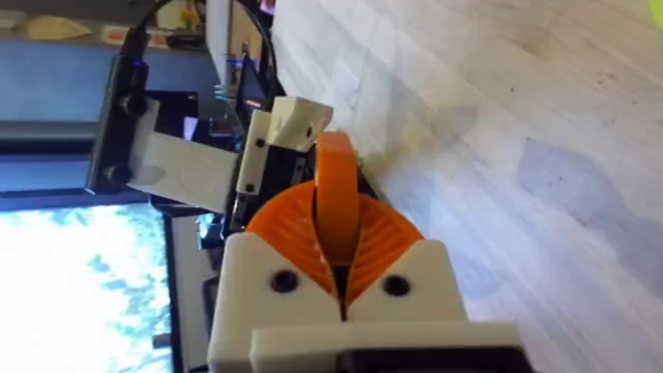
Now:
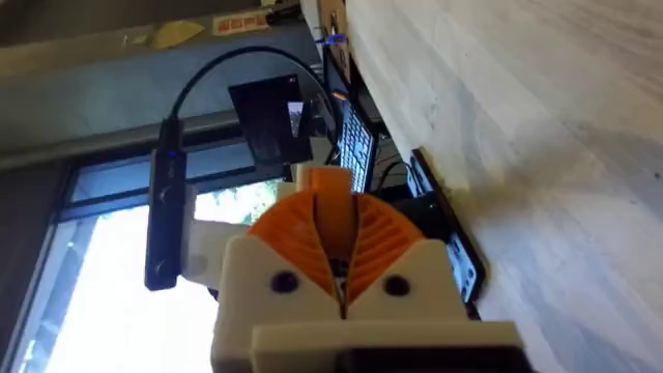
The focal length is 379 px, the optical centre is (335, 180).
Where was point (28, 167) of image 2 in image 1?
out of view
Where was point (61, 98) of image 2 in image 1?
out of view
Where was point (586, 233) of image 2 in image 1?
[470, 148]
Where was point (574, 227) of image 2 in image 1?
[462, 147]
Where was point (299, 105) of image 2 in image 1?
[195, 120]
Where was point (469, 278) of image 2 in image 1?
hidden
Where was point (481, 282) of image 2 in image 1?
hidden
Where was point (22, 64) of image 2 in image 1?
out of view
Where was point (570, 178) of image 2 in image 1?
[461, 112]
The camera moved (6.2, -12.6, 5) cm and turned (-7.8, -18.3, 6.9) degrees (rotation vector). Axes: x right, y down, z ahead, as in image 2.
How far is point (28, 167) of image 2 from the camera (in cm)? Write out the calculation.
Same point in image 1: out of view, so can't triangulate
Depth by eye ≈ 334.1 cm
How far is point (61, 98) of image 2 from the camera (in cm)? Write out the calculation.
Same point in image 1: out of view, so can't triangulate
Depth by eye ≈ 317.9 cm
